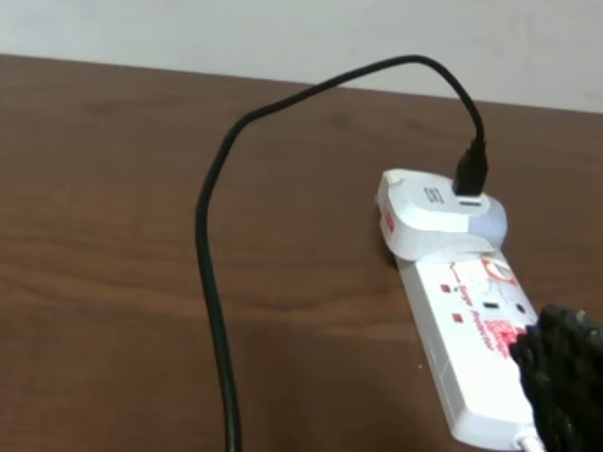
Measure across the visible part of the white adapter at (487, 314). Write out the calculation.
Actual size ≈ 6.7 cm
Opposite edges: (421, 334), (529, 303)
Apparent size = √((529 - 421)² + (334 - 303)²) = 112 px
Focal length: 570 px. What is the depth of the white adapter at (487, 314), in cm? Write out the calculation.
Distance from the camera = focal length × actual size / apparent size = 570 × 6.7 / 112 = 34.1 cm
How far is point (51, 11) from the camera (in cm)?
60.1
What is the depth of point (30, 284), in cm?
33.6
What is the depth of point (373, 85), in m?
0.626
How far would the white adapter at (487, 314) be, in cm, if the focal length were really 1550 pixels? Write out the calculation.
Distance from the camera = focal length × actual size / apparent size = 1550 × 6.7 / 112 = 92.7 cm
